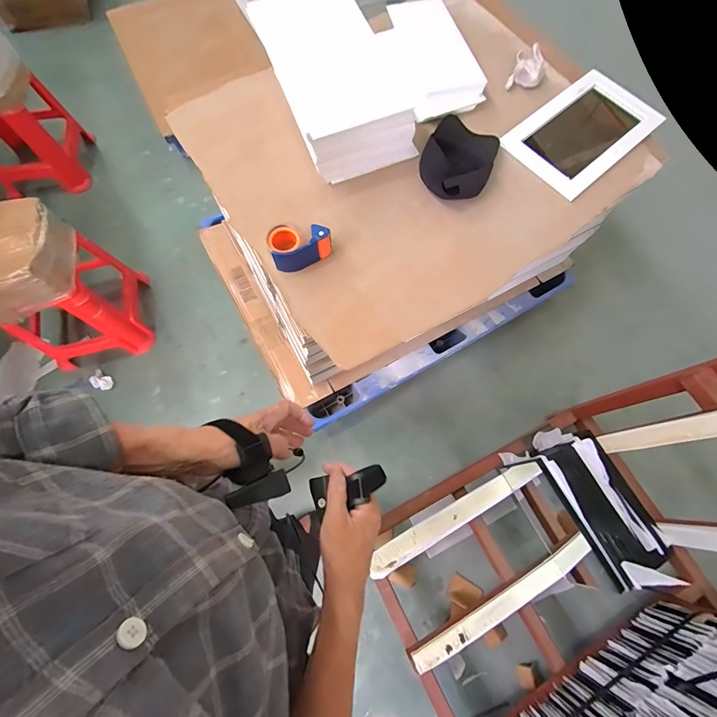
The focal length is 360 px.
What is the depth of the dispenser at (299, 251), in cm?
83.9
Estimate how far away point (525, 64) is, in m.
1.019
